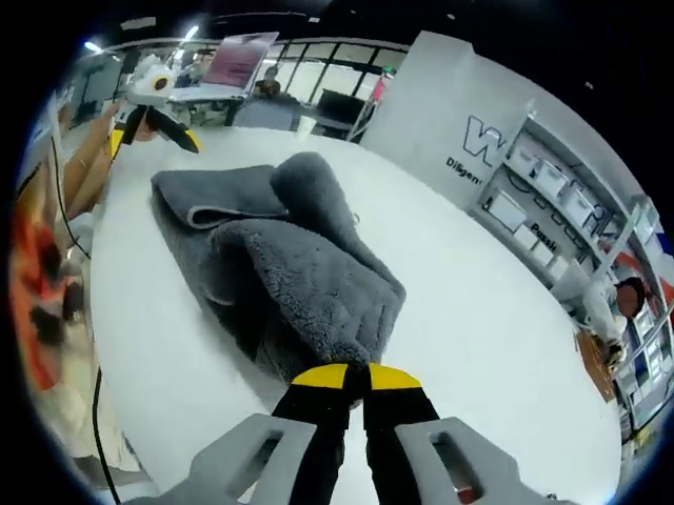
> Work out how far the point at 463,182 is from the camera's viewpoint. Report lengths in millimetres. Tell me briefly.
The depth of the point at 463,182 is 2287 mm.
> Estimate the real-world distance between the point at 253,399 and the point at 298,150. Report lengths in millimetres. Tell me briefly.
distance from the point at 253,399 to the point at 298,150 is roughly 666 mm
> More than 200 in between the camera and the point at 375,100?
no
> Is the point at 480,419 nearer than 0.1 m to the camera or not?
no
